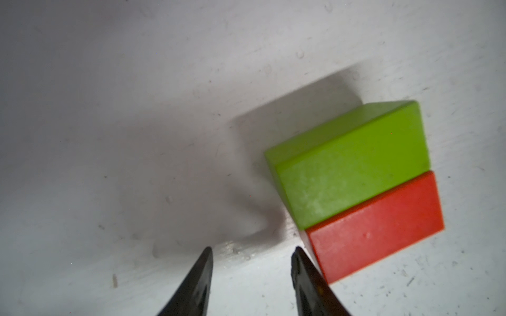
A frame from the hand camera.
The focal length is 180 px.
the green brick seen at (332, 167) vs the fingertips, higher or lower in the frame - Higher.
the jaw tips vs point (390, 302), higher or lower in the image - Higher.
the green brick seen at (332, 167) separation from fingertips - 2.4 inches.
